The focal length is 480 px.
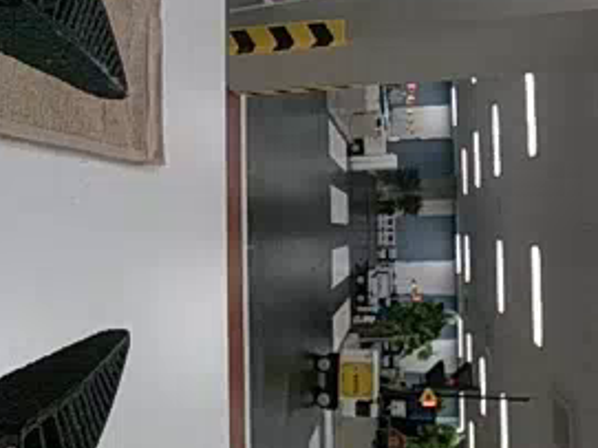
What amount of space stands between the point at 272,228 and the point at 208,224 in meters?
3.30

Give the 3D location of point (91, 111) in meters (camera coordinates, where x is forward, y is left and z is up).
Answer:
(0.383, 0.165, 0.090)

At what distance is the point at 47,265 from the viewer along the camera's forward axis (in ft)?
1.13

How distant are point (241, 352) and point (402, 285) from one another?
7719 millimetres

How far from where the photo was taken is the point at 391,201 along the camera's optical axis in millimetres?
10411

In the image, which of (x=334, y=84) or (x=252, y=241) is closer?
(x=334, y=84)

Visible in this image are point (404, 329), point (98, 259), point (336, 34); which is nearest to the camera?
point (98, 259)

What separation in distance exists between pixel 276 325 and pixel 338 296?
3493mm

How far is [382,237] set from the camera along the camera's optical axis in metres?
10.47

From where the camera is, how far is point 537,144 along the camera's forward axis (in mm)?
5891

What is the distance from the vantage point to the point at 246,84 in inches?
112.13

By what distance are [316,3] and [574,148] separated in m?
3.61

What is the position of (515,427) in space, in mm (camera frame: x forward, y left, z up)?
(7236, -3305, -3102)

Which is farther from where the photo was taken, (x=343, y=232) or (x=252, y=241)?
(x=343, y=232)

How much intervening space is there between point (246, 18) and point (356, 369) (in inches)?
161.69

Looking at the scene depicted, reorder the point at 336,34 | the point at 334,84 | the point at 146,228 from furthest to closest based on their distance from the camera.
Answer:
1. the point at 334,84
2. the point at 336,34
3. the point at 146,228

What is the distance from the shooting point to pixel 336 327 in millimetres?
7018

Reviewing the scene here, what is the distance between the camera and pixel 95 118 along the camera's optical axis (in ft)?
1.27

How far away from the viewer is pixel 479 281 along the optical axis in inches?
363.88

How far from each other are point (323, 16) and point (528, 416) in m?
6.35

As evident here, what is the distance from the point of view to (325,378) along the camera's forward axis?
5486 millimetres

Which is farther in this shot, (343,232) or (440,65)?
(343,232)

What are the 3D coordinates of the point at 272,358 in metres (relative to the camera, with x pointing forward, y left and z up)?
(3.840, 0.207, -1.067)
